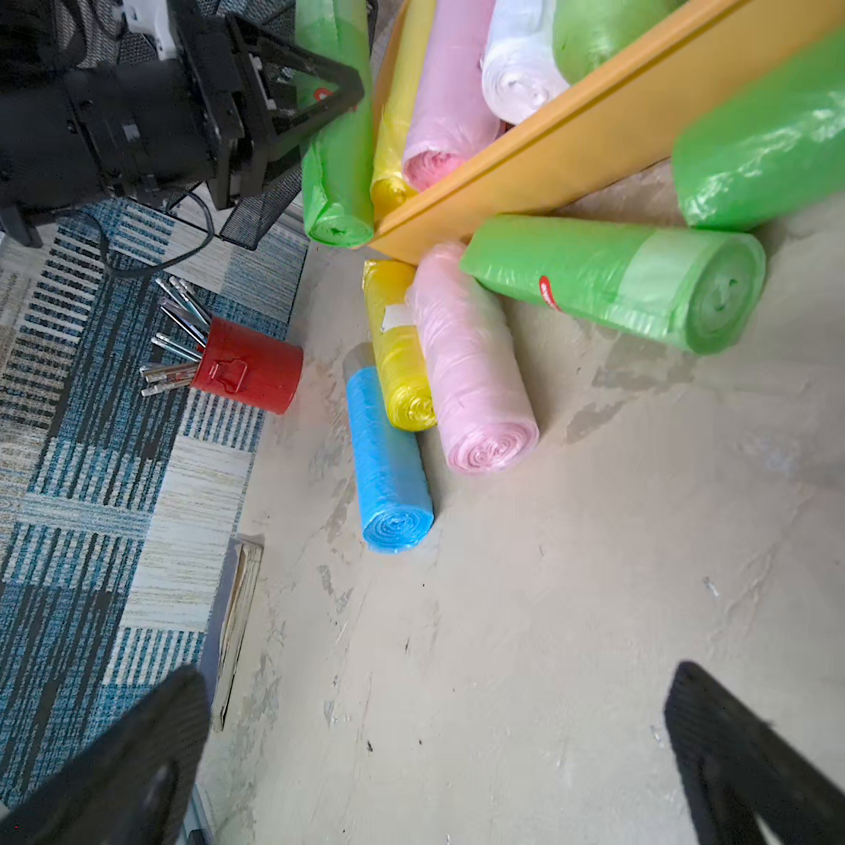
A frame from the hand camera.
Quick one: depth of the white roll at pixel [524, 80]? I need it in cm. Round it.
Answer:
Close to 22 cm.
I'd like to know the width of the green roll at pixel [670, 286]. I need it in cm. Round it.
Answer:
Approximately 4 cm.
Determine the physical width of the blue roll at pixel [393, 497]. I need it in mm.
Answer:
Something like 45 mm.
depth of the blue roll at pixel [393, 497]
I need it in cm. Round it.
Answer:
Its depth is about 30 cm.
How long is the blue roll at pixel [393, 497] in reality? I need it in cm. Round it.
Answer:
It's about 12 cm long.
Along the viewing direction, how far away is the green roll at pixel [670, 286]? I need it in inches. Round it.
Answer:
It's 7 in away.
